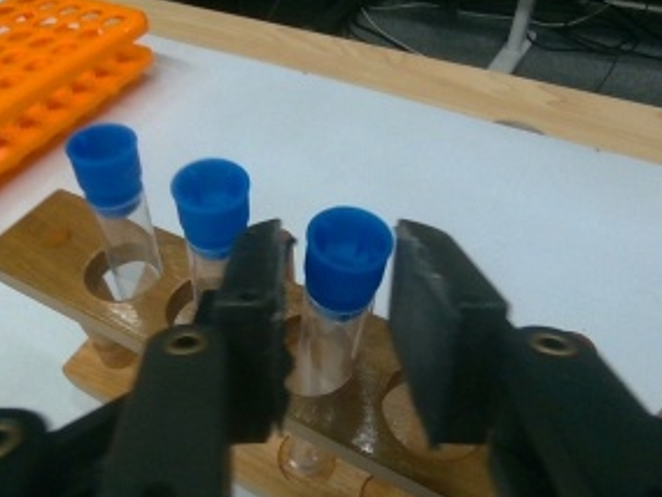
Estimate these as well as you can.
What is the depth value of the spot at column 318, row 414 in centimetres? 11.4 centimeters.
What's the distance from my viewpoint to the spot at column 306, row 22 in centimetres? 157.0 centimeters.
Check: the wooden rack at column 45, row 260 nearer than 9 centimeters to camera? Reply YES or NO. Don't guess: give "NOT_FOUND" if it isn't shown. NO.
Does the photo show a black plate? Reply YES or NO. NO.
